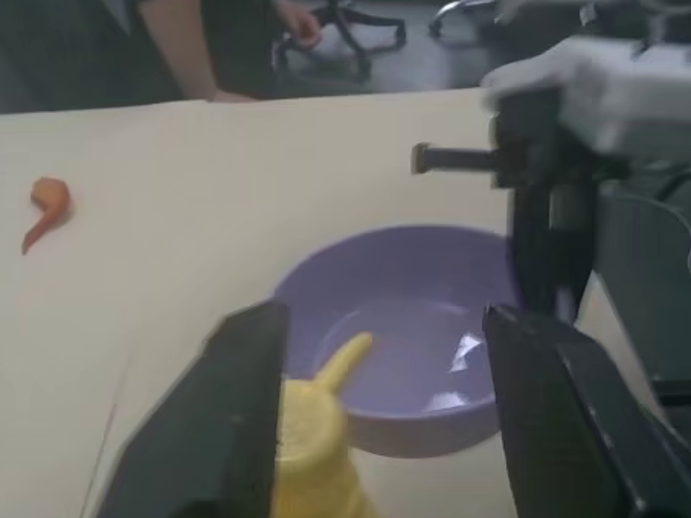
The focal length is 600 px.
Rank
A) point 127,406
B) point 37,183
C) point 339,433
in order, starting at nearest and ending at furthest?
point 339,433 → point 127,406 → point 37,183

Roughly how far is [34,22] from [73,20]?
94 millimetres

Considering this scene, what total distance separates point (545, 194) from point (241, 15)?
31.34 inches

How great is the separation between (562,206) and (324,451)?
12.2cm

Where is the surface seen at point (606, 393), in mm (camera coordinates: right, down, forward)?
(30, 15, 67)

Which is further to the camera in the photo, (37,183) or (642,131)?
(37,183)

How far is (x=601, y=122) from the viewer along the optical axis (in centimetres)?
17.4

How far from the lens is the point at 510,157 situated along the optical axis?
0.747 feet

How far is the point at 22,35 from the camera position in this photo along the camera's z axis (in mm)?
933

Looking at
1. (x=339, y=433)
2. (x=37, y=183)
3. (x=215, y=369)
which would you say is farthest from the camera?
(x=37, y=183)

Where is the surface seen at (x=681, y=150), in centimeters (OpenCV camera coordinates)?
(9.4, -3.0, 16.8)

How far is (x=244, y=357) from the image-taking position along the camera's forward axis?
7.7 cm

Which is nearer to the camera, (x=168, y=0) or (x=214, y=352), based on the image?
(x=214, y=352)

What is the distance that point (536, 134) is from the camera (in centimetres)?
21.0

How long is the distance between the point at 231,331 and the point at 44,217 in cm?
56.3

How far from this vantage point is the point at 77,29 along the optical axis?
1.048 meters

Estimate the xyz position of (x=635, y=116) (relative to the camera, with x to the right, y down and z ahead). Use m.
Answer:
(0.080, -0.039, 0.166)

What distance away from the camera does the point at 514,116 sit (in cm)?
21.8

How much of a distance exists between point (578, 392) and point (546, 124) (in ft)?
0.514

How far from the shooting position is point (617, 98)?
6.52 inches

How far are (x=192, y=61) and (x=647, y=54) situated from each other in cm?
82.5

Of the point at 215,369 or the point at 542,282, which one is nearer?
the point at 215,369

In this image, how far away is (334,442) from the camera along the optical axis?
156 millimetres
